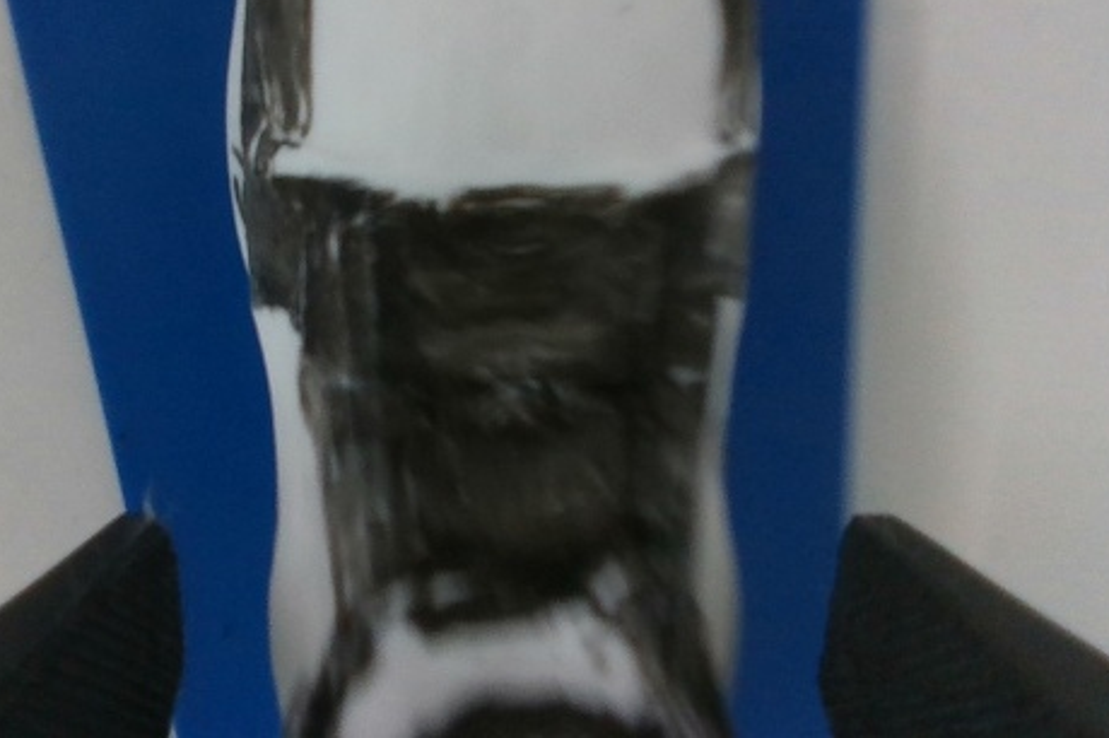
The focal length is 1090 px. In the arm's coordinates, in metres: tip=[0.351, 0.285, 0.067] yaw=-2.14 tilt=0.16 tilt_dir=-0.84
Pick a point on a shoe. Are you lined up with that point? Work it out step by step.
Shoe: pixel (497, 157)
Spot straight below the gripper: (509, 592)
Offset right in the image ~ -0.003 m
Offset up in the image ~ 0.048 m
Image right, in the arm's axes = (cos(yaw), sin(yaw)) = (cos(-2.14), sin(-2.14)) = (-0.539, -0.842)
Image up, in the arm's axes = (-sin(yaw), cos(yaw)) = (0.842, -0.539)
Move = offset right * image right + offset up * image up = -0.003 * (-0.539, -0.842) + 0.048 * (0.842, -0.539) = (0.042, -0.023) m
New position = tip + move = (0.351, 0.285) + (0.042, -0.023) = (0.393, 0.262) m
Length of the move = sqrt(0.042**2 + (-0.023)**2) = 0.048 m
Lined up (within 0.02 m)? 0.048 >= 0.02, so no
